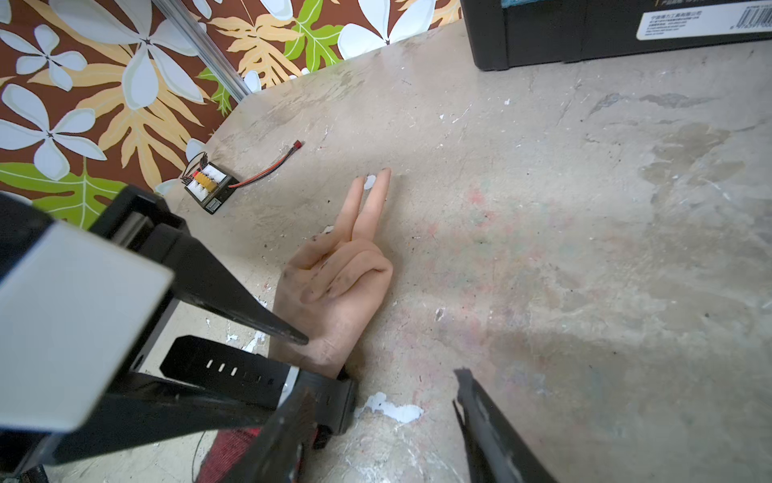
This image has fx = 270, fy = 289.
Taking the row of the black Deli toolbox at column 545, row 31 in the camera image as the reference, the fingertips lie below it.
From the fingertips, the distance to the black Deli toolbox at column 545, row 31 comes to 33.6 centimetres.
